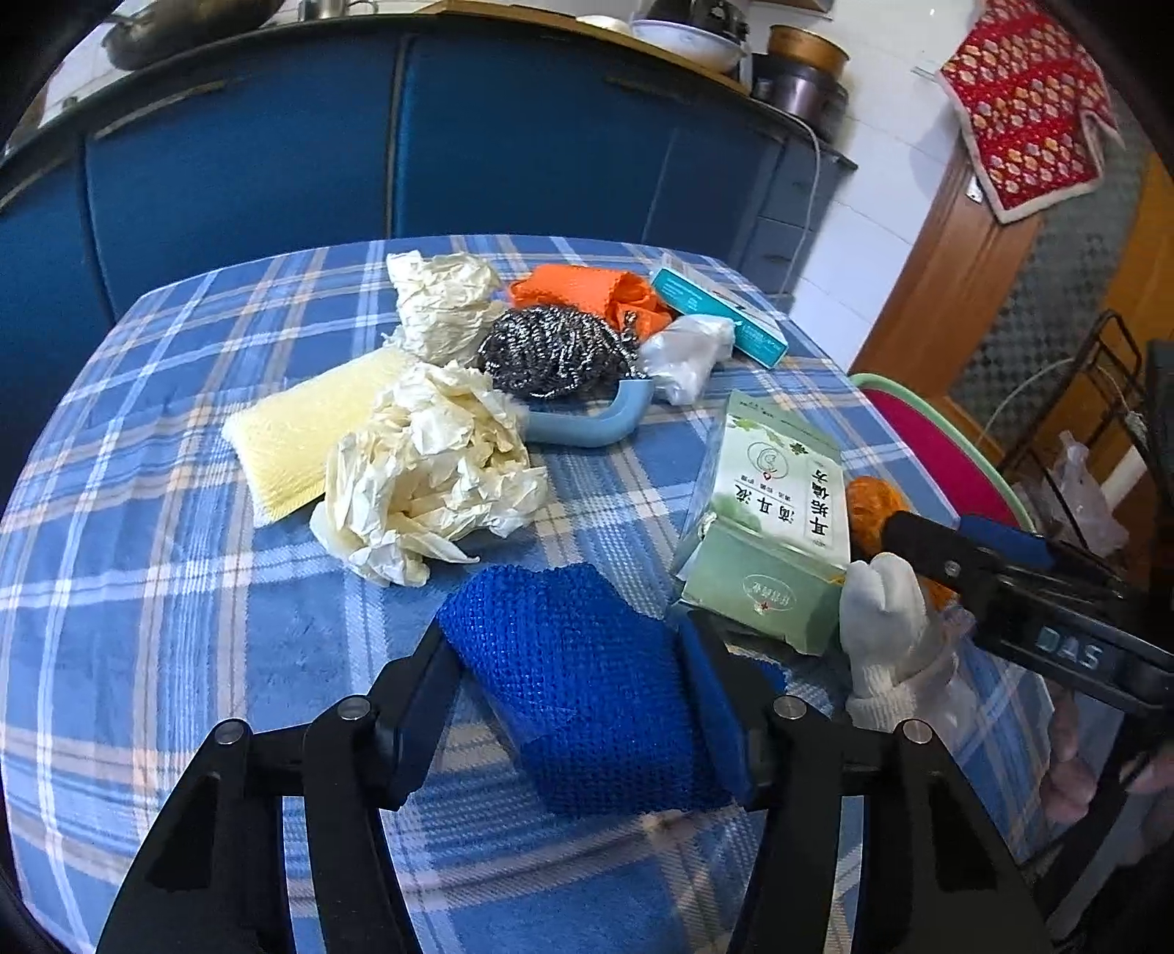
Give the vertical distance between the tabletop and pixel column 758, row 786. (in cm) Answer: approx. 5.6 cm
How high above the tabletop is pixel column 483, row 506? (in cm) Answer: approx. 2.5 cm
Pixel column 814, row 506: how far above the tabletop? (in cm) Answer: approx. 2.5 cm
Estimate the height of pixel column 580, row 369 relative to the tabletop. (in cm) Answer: approx. 2.6 cm
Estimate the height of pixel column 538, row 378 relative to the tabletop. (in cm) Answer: approx. 2.1 cm
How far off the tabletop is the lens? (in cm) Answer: approx. 12.4 cm
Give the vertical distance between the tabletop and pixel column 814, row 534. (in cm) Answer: approx. 2.4 cm
